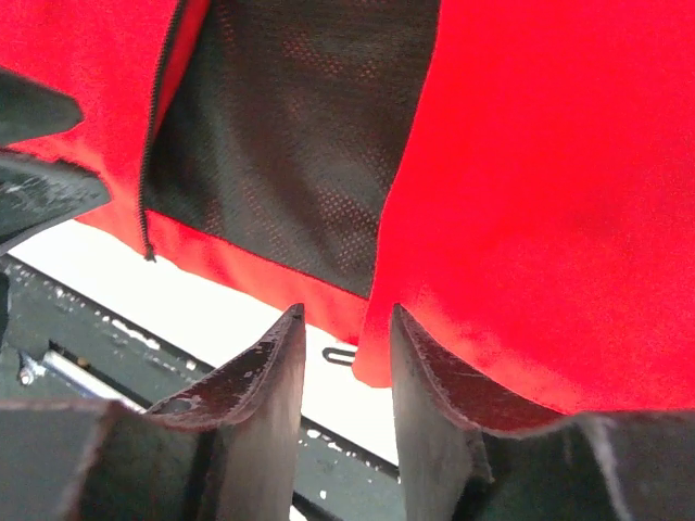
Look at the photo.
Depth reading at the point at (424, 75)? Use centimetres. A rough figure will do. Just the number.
18
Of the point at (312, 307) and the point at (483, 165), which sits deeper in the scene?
point at (312, 307)
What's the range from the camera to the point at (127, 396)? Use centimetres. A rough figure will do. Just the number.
29
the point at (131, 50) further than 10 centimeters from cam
yes
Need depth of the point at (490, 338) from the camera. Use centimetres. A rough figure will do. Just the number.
18
